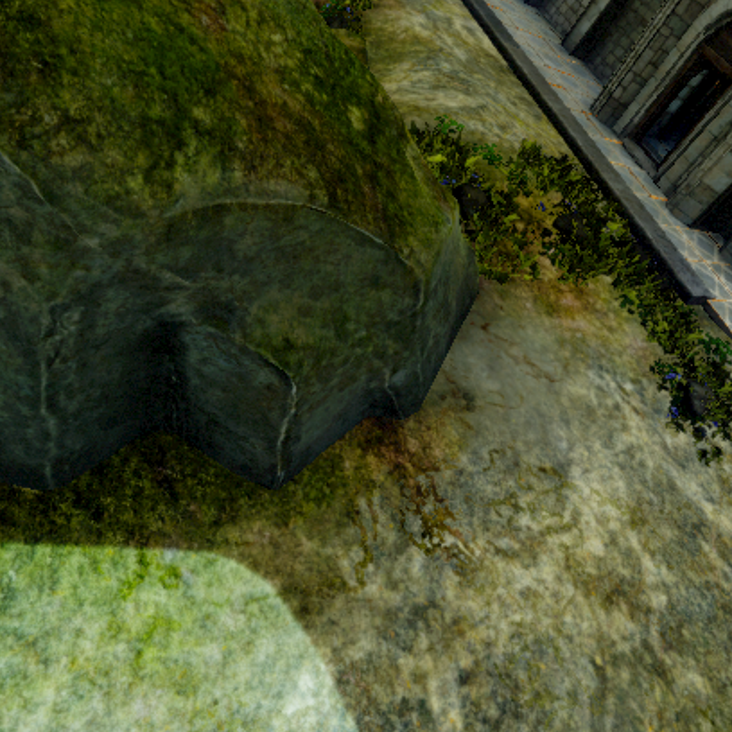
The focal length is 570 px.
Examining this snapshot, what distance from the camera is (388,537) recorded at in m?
5.68

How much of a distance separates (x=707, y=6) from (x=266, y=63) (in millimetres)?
12338

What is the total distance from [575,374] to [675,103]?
10.7 m

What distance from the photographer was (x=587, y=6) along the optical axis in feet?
52.6

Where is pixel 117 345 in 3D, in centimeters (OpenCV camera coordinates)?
(-177, -18, 441)

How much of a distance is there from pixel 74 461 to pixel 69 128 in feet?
8.44

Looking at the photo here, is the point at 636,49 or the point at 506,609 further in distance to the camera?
the point at 636,49

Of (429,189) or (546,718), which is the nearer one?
(546,718)

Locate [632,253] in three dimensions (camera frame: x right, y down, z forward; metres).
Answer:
(4.88, -2.06, 9.82)

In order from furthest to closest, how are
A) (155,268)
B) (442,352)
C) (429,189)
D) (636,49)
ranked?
(636,49)
(442,352)
(429,189)
(155,268)

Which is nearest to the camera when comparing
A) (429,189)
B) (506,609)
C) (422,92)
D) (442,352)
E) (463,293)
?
(506,609)

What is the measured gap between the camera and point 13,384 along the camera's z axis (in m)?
4.19

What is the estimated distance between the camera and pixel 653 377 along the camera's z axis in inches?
342

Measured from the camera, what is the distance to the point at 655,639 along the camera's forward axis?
19.9ft

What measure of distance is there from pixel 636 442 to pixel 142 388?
6291 millimetres

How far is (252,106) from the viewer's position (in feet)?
14.2

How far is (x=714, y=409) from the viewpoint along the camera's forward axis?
844 cm

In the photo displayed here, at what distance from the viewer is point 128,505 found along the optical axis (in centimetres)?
506

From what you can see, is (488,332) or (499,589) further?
(488,332)

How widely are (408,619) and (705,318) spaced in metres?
8.28

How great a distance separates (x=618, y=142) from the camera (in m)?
13.7

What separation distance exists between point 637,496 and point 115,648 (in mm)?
5884

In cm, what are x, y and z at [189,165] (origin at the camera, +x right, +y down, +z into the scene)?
(-118, -139, 398)
